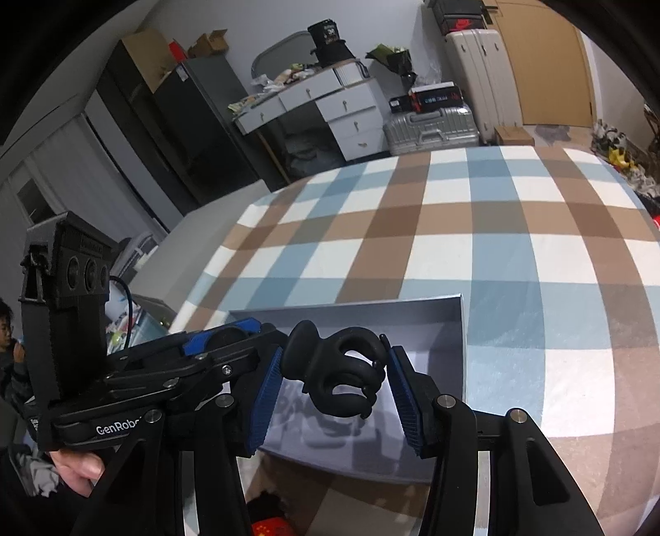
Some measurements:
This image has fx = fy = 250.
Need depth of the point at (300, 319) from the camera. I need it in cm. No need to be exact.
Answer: 18
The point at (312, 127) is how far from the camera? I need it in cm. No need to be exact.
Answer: 173
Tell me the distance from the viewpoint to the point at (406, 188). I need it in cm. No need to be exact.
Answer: 34
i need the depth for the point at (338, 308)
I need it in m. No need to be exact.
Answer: 0.16
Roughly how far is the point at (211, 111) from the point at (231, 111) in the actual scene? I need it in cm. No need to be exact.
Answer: 18
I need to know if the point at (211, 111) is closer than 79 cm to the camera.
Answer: No.
